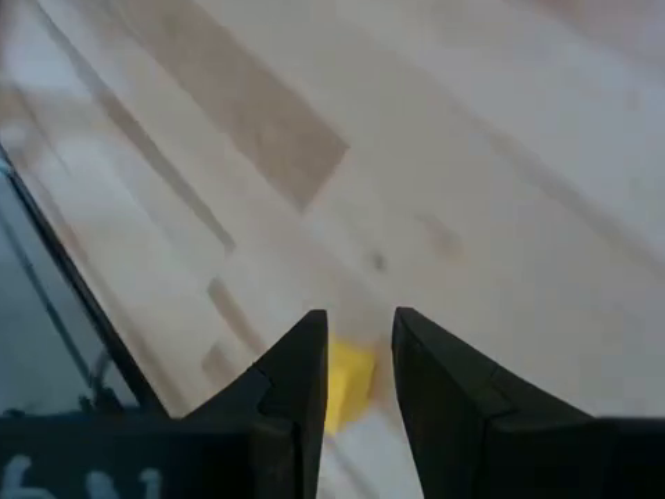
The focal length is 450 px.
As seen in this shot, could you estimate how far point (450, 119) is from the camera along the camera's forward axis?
19.9 centimetres

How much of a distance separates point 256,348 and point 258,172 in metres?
0.105

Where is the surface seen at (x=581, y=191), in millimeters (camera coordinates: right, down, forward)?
(94, -22, 174)

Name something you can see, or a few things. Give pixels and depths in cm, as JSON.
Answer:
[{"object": "block", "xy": [349, 384], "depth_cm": 21.2}]

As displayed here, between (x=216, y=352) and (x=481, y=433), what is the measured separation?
0.829ft

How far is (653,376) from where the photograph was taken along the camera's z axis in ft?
0.543

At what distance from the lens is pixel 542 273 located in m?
0.183

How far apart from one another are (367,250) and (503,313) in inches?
2.73

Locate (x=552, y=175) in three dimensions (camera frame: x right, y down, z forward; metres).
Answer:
(0.086, -0.029, 0.179)

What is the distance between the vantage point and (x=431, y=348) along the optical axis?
0.083m

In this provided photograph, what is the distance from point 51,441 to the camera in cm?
3.5

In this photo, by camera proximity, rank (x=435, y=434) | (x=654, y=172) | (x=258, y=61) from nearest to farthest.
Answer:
(x=435, y=434), (x=654, y=172), (x=258, y=61)

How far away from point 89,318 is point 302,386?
36.8 cm

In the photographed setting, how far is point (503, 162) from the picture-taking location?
0.617ft

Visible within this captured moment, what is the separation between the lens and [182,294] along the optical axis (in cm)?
30.7

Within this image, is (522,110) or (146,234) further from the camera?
(146,234)

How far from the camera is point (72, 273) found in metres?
0.384
